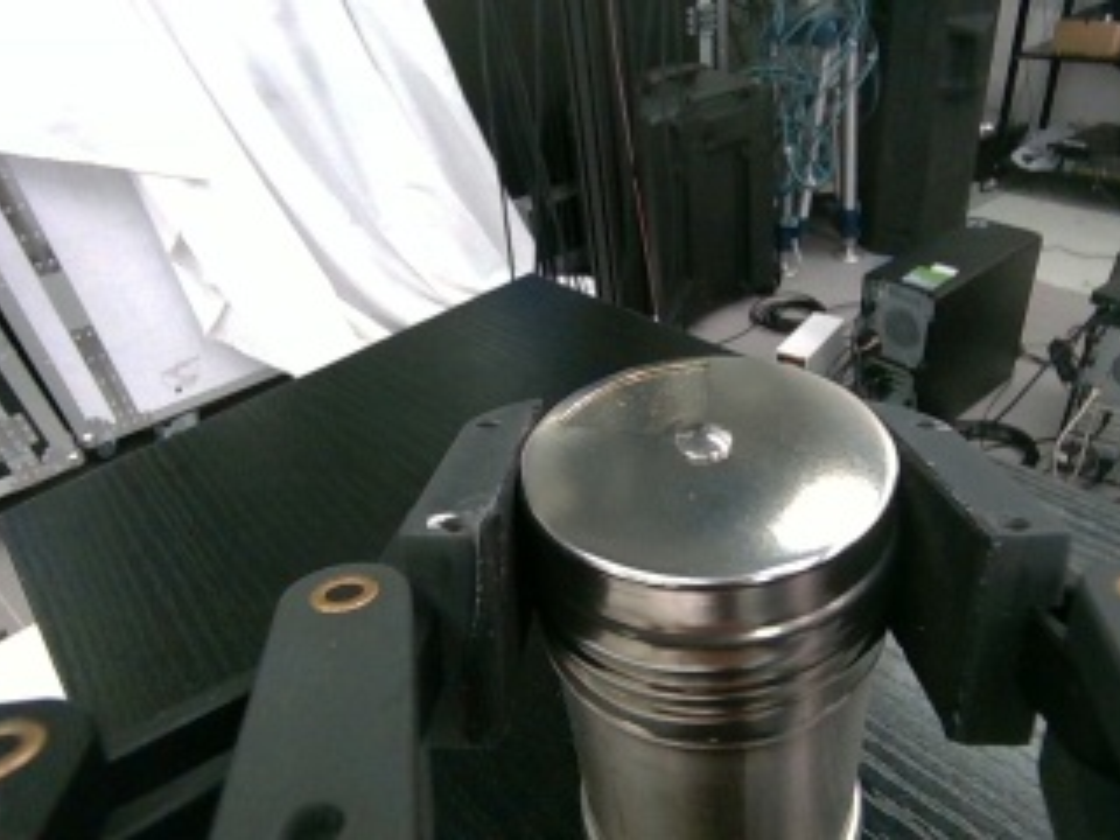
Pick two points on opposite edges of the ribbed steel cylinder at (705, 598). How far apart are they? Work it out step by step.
Real span ≈ 3.3 cm
Edges: (540, 598), (883, 598)
Span in pixels = 883 − 540 = 343 px
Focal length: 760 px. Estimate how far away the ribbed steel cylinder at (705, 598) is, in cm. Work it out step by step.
Depth = focal length × real span ÷ span in pixels = 760 × 3.3 ÷ 343 = 7.3 cm
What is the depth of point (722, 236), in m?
2.033
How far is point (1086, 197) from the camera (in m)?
2.602
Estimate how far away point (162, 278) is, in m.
1.570
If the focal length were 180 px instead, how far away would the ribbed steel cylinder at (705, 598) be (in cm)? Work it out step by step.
Depth = focal length × real span ÷ span in pixels = 180 × 3.3 ÷ 343 = 1.7 cm
